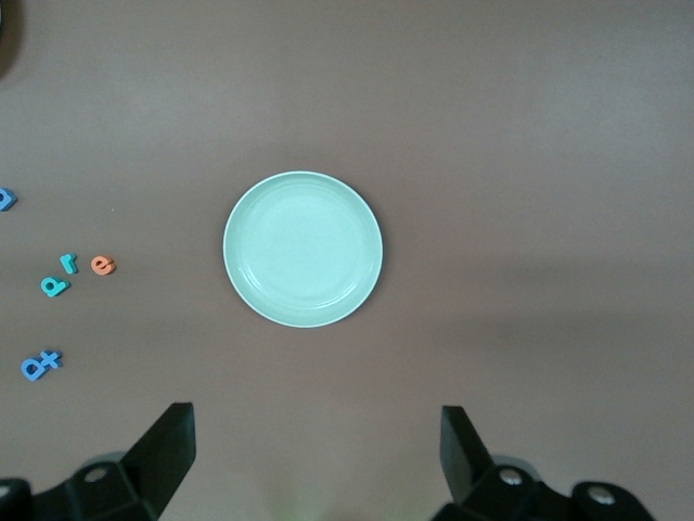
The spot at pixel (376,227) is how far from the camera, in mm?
Around 512 mm.
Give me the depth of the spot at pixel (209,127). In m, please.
Depth: 0.517 m.
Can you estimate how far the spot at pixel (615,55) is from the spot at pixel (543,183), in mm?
Looks like 161 mm.
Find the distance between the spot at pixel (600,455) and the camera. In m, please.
The spot at pixel (600,455) sits about 0.598 m away.
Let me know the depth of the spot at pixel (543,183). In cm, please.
The depth is 51.7 cm.
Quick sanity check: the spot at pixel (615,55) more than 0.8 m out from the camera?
no
